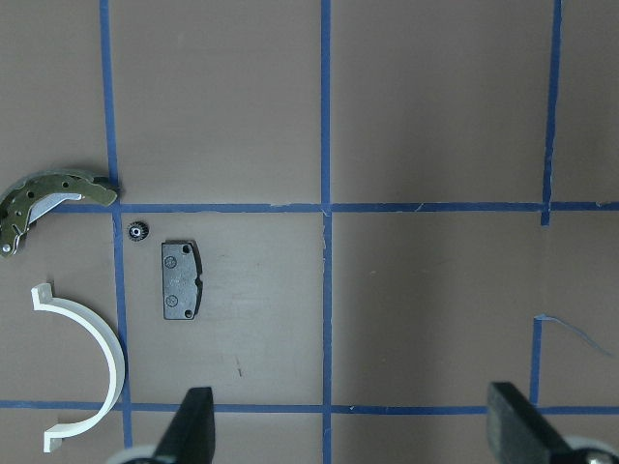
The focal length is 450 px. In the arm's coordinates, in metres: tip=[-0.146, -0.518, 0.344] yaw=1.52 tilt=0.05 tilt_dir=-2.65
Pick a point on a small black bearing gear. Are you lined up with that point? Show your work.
Small black bearing gear: at (138, 229)
Where the gripper would land: (333, 261)
Error right in the image ≈ -0.217 m
Error up in the image ≈ 0.041 m
Image right, in the arm's axes = (cos(yaw), sin(yaw)) = (cos(1.52), sin(1.52)) = (0.051, 0.999)
Image up, in the arm's axes = (-sin(yaw), cos(yaw)) = (-0.999, 0.051)
Move = error right * image right + error up * image up = -0.217 * (0.051, 0.999) + 0.041 * (-0.999, 0.051) = (-0.052, -0.215) m
Goal = tip + move = (-0.146, -0.518) + (-0.052, -0.215) = (-0.198, -0.733) m
Distance to move = sqrt((-0.052)^2 + (-0.215)^2) = 0.221 m
Lined up (within 0.02 m)? 0.221 >= 0.02, so no
